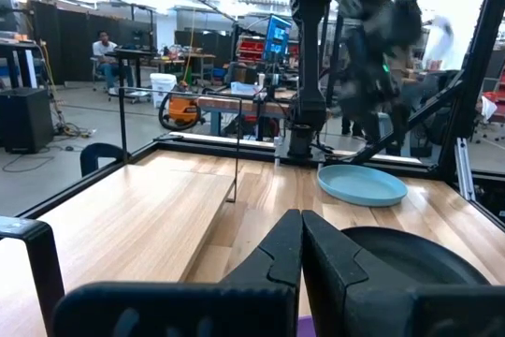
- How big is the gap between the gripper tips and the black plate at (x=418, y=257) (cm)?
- Roughly 37.3 cm.
